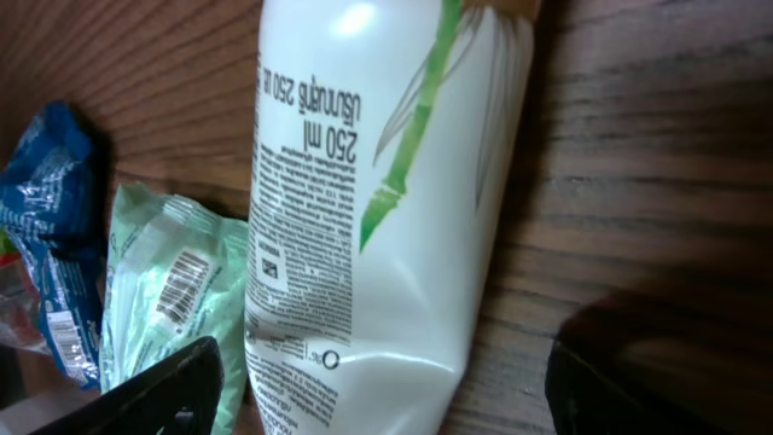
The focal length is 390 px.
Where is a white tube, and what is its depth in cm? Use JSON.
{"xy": [393, 74], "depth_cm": 6.2}
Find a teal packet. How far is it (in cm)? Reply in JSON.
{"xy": [178, 247], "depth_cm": 14.2}
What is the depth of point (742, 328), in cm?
7.6
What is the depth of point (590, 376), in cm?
7.5
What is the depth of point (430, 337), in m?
0.08
